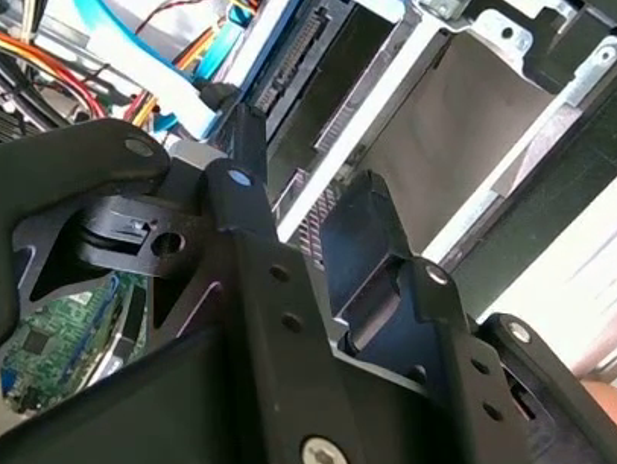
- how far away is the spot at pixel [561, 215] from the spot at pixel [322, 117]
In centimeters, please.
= 7.4
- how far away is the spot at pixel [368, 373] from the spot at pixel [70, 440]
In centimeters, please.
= 4.7
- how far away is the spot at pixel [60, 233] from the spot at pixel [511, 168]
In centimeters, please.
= 12.8
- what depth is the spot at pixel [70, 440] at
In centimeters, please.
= 6.1
